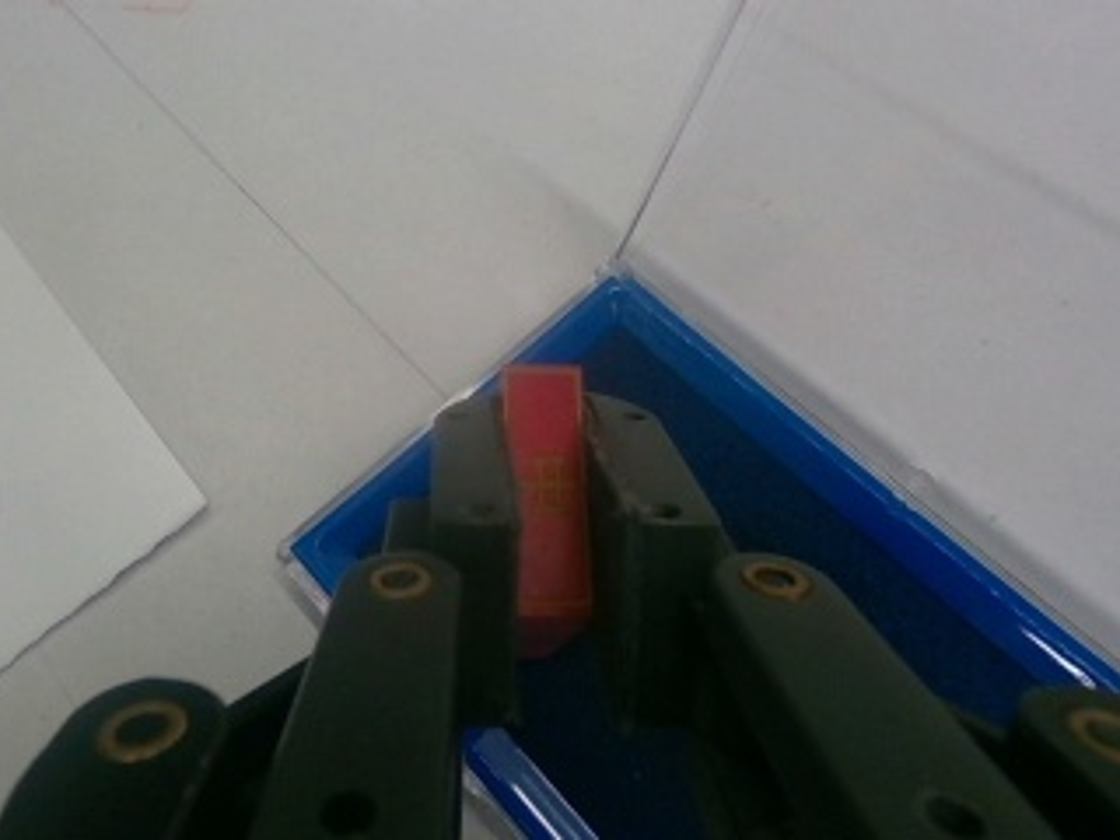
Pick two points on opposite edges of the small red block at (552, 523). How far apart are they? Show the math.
Physical size: about 3.9 cm
Endpoints: (540, 367), (562, 642)
Size in the image = sqrt((562 - 540)^2 + (642 - 367)^2) = 276 px
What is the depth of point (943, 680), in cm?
11.8
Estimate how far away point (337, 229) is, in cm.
18.0
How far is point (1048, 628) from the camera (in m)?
0.12
